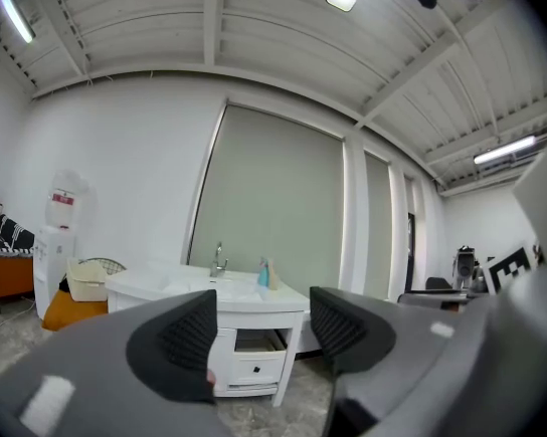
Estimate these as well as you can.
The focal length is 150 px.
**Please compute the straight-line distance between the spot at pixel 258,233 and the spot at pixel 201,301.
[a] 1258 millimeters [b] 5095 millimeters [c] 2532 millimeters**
[a]

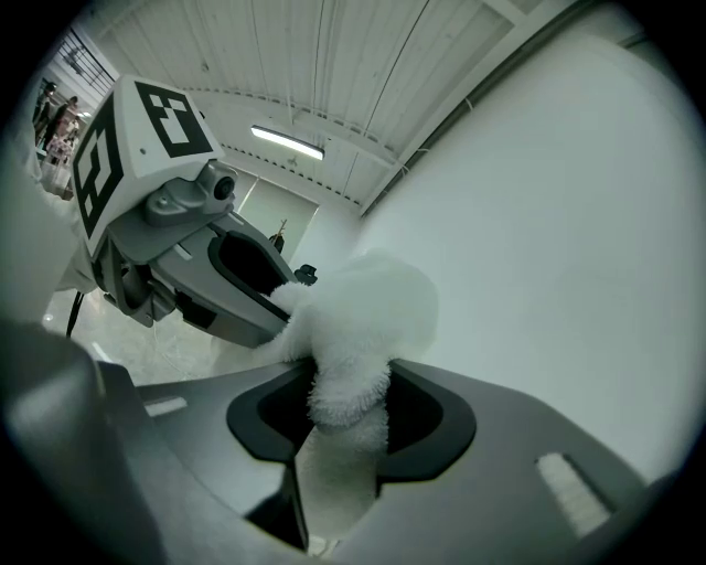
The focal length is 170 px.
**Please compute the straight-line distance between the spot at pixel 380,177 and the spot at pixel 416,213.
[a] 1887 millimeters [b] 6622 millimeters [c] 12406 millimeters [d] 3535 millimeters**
[a]

